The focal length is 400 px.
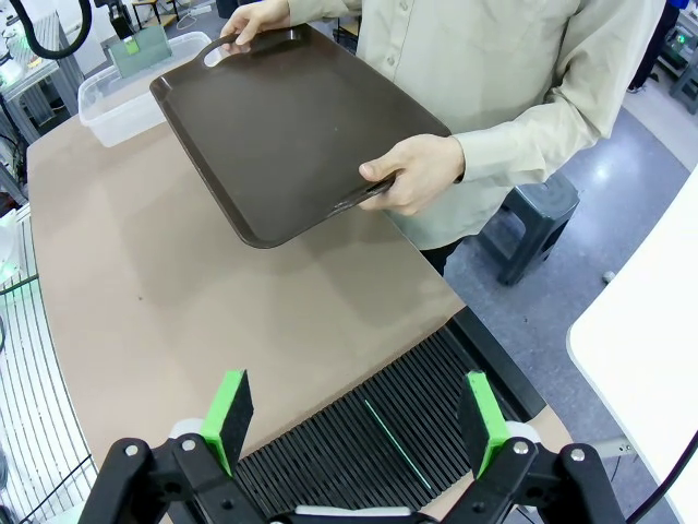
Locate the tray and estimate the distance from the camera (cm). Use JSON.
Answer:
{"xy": [285, 120], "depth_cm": 48.7}

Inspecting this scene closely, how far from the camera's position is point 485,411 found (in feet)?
0.35

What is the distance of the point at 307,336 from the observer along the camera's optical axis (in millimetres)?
542

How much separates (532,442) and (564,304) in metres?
1.66

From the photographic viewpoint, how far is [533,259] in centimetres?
142.7

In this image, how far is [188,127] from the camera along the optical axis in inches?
18.87

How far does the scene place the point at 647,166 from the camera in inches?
77.03

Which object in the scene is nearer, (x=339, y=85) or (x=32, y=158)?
(x=339, y=85)

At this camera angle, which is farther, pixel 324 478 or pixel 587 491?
pixel 324 478

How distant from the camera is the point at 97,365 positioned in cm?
50.6

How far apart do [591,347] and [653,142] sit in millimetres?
2580

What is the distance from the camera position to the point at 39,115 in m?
1.65

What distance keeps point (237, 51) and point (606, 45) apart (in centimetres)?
54.6

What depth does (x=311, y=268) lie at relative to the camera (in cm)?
59.2

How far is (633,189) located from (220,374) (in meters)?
2.37

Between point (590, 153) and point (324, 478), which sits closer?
point (324, 478)

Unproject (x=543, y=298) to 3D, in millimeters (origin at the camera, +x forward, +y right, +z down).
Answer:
(1506, 819, 117)

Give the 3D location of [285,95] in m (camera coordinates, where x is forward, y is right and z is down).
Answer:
(0.512, -0.091, -0.248)
